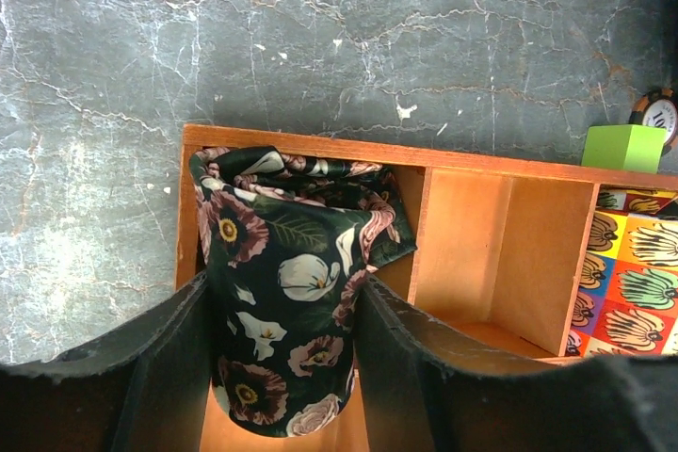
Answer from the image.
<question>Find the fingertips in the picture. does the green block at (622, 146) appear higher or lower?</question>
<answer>Higher</answer>
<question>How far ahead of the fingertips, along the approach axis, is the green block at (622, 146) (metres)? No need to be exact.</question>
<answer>0.08 m</answer>
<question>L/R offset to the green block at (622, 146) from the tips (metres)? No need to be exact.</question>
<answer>Right by 0.17 m</answer>
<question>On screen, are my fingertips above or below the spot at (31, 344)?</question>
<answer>Above</answer>
